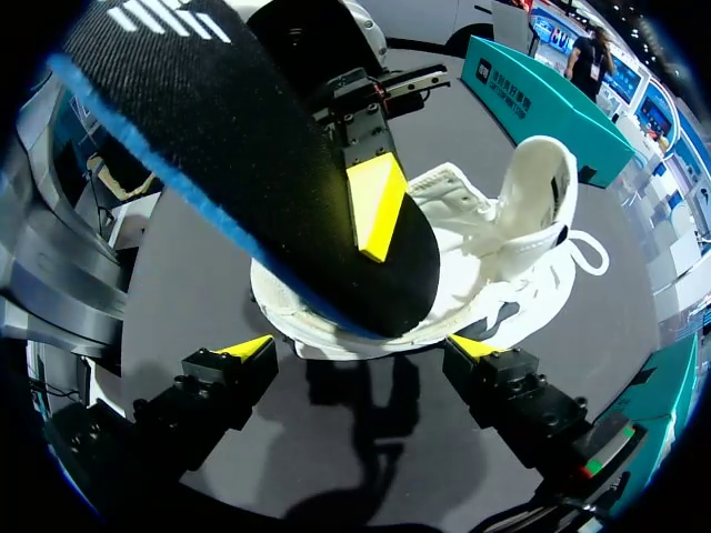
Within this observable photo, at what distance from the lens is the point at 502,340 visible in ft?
0.515

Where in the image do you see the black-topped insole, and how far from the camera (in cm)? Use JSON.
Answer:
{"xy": [251, 167], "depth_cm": 4.9}

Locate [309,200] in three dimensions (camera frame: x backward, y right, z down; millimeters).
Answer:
(-68, -15, -16)

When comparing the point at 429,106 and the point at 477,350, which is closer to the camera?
the point at 477,350

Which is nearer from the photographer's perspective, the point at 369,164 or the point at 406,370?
the point at 369,164

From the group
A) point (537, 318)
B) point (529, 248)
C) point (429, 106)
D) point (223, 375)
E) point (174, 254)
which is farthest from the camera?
point (429, 106)

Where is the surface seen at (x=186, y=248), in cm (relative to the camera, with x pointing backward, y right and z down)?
(-23.0, -21.2, -0.9)

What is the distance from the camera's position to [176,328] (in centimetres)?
18.8

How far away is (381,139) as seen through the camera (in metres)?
0.092

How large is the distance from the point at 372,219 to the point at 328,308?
0.035 m

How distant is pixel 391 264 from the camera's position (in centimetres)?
10.5

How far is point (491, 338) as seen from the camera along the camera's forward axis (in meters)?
0.154

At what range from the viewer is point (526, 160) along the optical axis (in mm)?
94

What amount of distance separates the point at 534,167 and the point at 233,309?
0.259 m

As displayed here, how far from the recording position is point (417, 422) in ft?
0.525

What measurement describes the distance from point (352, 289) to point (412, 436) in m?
0.167

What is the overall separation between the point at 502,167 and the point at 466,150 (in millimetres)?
63

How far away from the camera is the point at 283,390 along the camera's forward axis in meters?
0.172

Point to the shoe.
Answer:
(506, 250)
